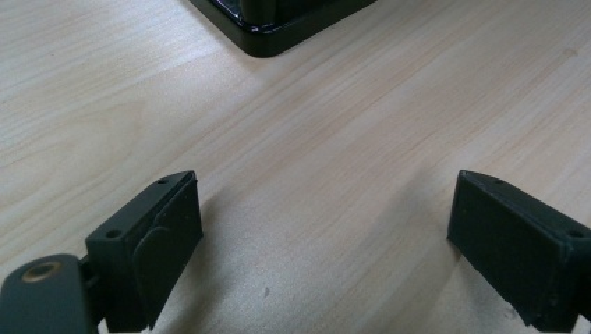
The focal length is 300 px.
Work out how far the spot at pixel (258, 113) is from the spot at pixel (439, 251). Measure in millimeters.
84 millimeters

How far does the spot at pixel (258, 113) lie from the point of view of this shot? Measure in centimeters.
12.5 centimeters

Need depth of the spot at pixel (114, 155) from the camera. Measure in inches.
4.5 inches

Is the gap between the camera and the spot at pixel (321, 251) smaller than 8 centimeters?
no

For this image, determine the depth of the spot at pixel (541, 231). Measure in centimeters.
6.1 centimeters

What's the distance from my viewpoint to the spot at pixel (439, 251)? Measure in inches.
3.9 inches

